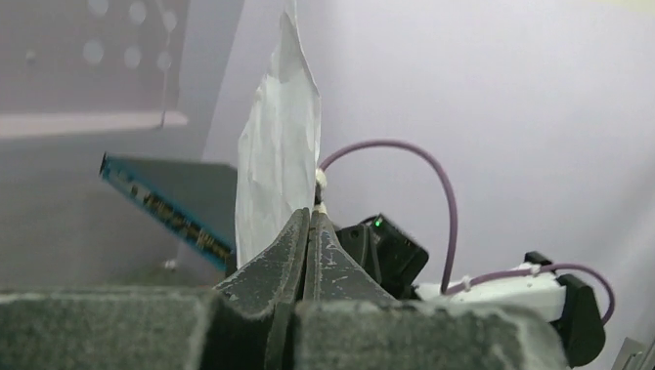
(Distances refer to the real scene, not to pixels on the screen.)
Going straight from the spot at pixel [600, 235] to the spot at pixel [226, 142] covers 82.9 cm.
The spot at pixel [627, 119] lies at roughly 73.2 cm from the camera.
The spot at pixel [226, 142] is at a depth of 105.0 cm.
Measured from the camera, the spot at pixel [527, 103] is 78.8 cm away.
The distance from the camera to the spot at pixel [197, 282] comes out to 106.7 cm.
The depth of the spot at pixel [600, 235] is 76.7 cm.
